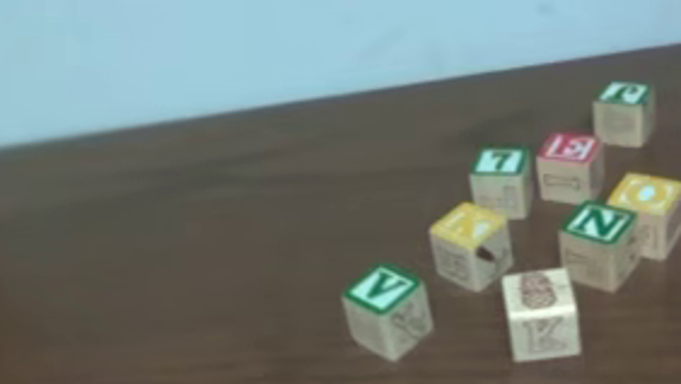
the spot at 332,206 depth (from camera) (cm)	50.9
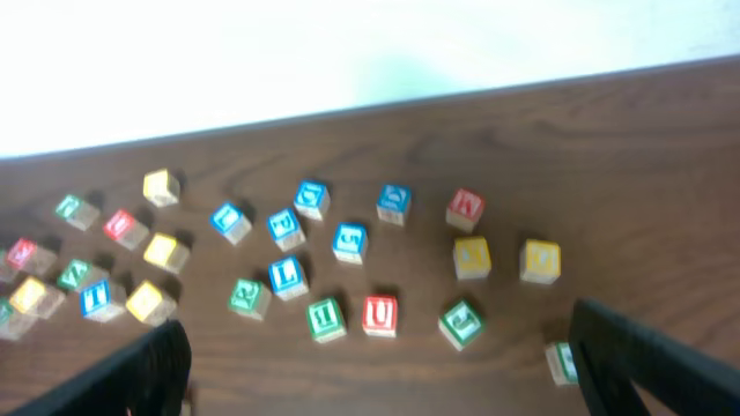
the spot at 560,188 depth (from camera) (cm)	42.8
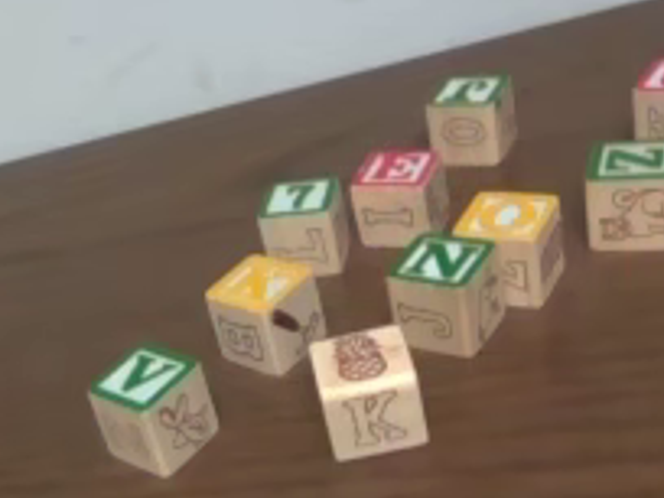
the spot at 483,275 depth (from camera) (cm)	38.5
